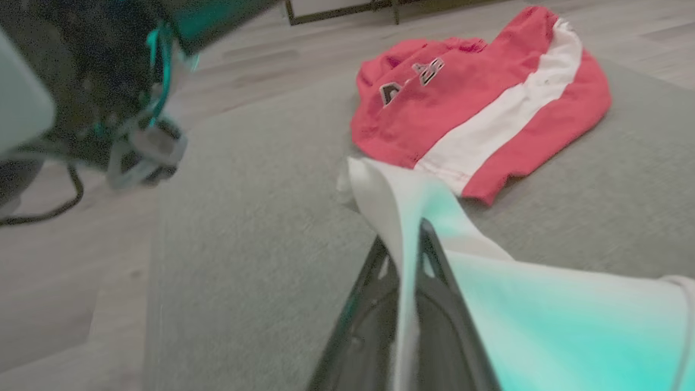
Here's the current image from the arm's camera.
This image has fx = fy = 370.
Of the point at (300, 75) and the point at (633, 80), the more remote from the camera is the point at (300, 75).
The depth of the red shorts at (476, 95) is 28 cm.
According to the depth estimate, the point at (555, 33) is 35 cm from the camera.
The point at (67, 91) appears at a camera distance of 8 cm.
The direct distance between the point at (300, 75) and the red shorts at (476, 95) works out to 134 cm.
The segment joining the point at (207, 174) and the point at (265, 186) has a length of 7 cm.
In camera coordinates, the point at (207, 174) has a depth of 33 cm.
